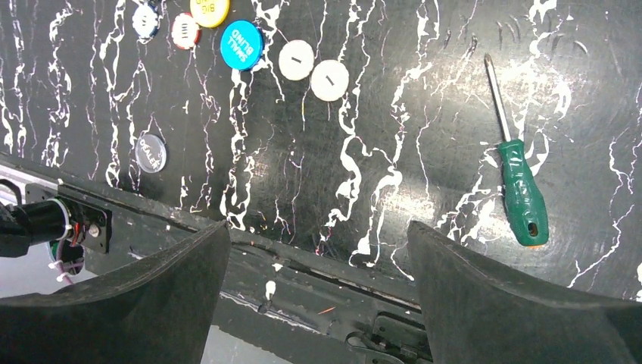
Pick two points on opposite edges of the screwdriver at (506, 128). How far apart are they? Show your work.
Physical span ≈ 15.7 cm
Edges: (490, 57), (534, 246)
Span in the image = √((534 - 490)² + (246 - 57)²) = 194 px
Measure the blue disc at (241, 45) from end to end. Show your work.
Physical span ≈ 5.0 cm
Edges: (241, 20), (241, 70)
Span in the image = 70 - 20 = 50 px
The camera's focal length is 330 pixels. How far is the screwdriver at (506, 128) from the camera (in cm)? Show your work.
Depth = focal length · physical span / span in the image = 330 · 15.7 / 194 = 26.7 cm
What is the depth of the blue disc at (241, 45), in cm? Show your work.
Depth = focal length · physical span / span in the image = 330 · 5.0 / 50 = 33.0 cm
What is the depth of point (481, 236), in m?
0.29
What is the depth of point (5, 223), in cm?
41.5
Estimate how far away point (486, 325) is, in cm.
7.8
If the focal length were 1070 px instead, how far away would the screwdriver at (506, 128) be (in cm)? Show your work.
Depth = focal length · physical span / span in the image = 1070 · 15.7 / 194 = 86.6 cm
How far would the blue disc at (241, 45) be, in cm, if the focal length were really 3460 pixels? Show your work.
Depth = focal length · physical span / span in the image = 3460 · 5.0 / 50 = 346.0 cm
